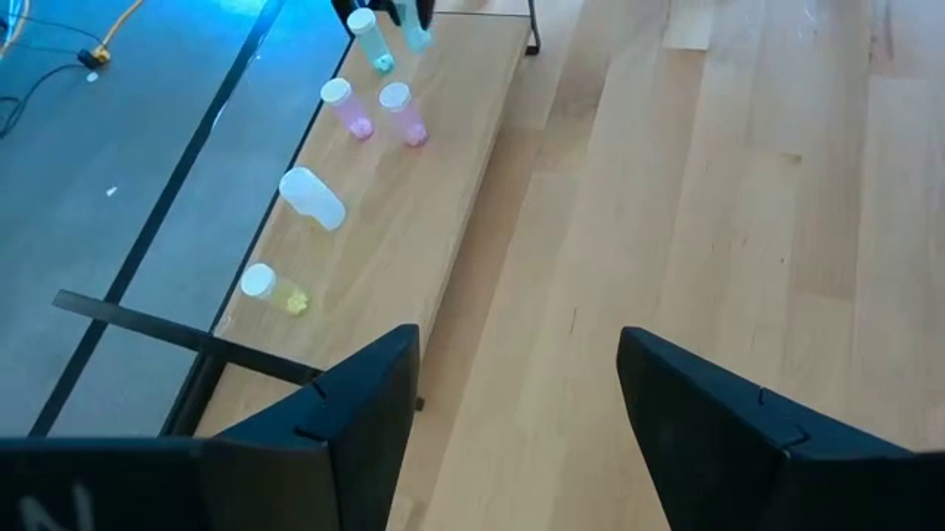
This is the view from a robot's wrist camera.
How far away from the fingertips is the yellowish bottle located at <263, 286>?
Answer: 31.2 cm.
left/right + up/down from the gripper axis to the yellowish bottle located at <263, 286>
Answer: 17.6 cm to the left; 8.2 cm down.
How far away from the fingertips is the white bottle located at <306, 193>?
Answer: 33.7 cm.
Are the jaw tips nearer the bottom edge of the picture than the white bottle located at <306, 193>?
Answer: Yes.
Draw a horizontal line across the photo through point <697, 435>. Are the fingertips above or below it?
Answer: Above.
